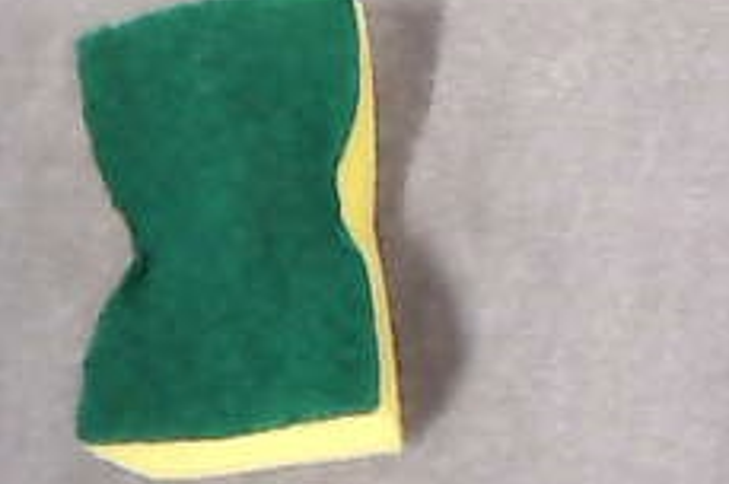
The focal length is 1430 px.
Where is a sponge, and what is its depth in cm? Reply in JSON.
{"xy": [243, 348], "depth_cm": 29.2}
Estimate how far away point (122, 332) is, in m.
0.304
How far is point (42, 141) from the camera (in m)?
0.361
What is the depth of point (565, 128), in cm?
32.6
